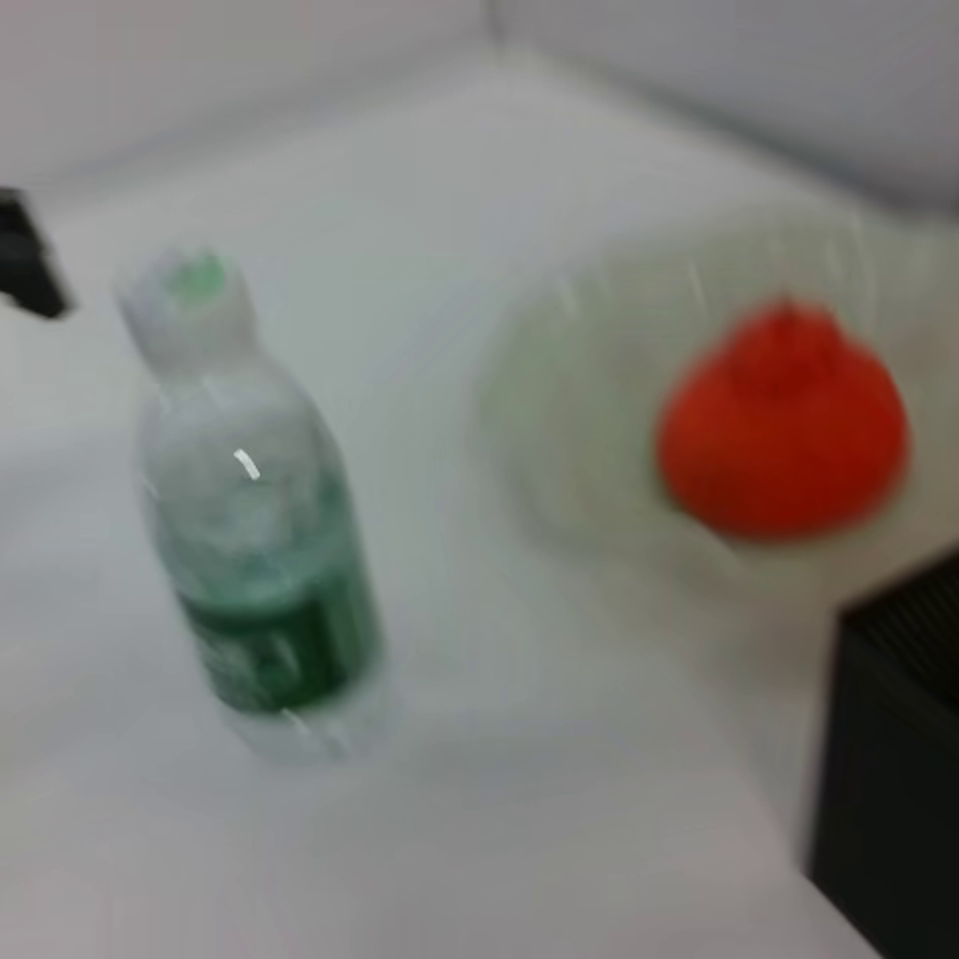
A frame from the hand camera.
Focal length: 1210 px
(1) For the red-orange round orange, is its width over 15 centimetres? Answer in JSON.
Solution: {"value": false}
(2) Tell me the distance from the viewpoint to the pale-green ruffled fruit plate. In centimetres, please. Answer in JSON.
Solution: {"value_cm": 50.2}
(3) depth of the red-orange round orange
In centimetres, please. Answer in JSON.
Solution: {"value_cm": 40.5}
